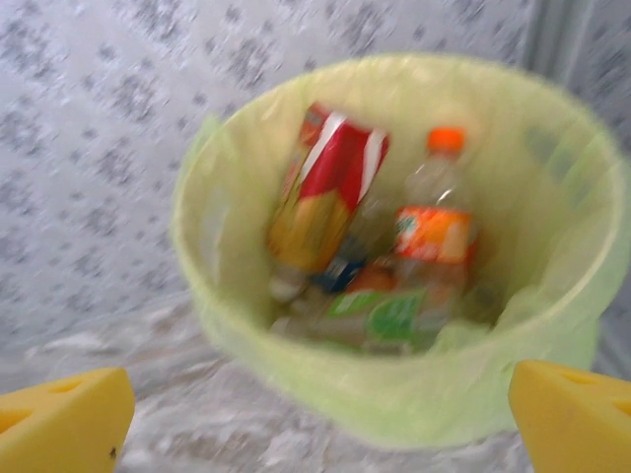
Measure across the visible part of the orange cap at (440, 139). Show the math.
Physical size ≈ 3.0 cm
Opposite edges: (427, 139), (463, 139)
Apparent size = 463 - 427 = 36 px
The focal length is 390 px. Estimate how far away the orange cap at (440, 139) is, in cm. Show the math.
Distance from the camera = focal length · physical size / apparent size = 390 · 3.0 / 36 = 32.5 cm
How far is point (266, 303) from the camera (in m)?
0.364
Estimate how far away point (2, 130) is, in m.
0.362
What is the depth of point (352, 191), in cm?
32.0
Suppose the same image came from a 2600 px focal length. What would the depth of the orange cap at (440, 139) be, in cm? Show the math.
Distance from the camera = focal length · physical size / apparent size = 2600 · 3.0 / 36 = 216.7 cm
